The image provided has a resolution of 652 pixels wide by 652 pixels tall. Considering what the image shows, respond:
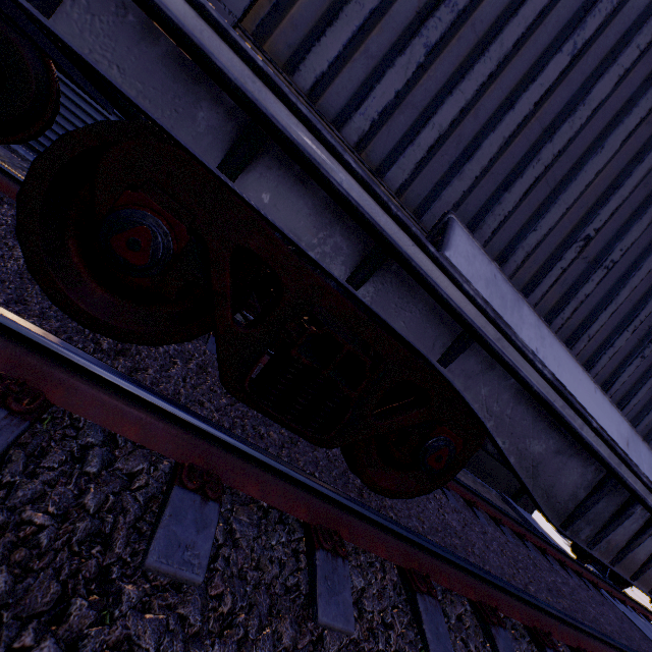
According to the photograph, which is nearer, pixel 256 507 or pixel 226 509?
pixel 226 509

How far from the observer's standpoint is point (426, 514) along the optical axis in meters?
3.29

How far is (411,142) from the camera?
59.6 inches

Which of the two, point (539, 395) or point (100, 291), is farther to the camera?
point (539, 395)

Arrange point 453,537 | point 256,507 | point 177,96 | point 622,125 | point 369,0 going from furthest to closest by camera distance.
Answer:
point 453,537 > point 622,125 > point 256,507 > point 369,0 > point 177,96

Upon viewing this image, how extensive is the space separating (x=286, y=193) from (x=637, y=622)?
10481mm

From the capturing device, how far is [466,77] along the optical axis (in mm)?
1501

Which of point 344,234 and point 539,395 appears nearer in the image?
point 344,234

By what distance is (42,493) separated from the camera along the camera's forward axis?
3.42 feet

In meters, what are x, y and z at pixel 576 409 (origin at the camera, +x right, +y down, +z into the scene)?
(1.52, 0.50, 1.98)

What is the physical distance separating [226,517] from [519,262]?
200 cm

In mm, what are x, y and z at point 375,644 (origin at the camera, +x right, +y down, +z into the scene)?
(226, 1455, 1490)

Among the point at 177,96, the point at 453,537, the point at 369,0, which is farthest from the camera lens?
the point at 453,537

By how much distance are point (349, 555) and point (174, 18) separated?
8.05ft

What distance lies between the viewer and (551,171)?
1.79 metres

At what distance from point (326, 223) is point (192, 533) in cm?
135

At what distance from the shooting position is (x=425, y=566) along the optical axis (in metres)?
2.12

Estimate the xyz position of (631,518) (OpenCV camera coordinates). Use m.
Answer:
(2.56, 1.61, 2.74)

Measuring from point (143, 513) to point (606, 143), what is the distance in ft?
9.38

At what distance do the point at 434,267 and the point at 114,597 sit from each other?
1640mm

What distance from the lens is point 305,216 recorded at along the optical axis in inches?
55.2

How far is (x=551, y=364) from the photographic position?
1.90 meters

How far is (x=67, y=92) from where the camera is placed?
500 cm
